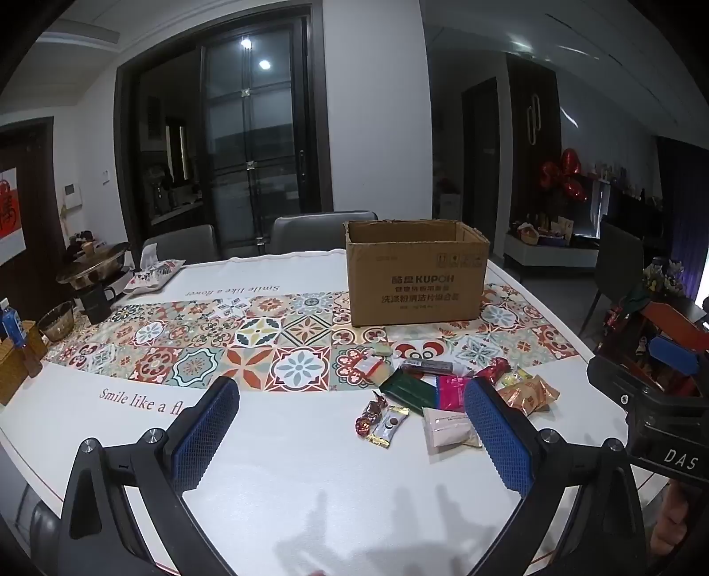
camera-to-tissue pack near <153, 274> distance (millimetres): 657
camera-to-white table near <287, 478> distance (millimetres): 232
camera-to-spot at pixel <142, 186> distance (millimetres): 1521
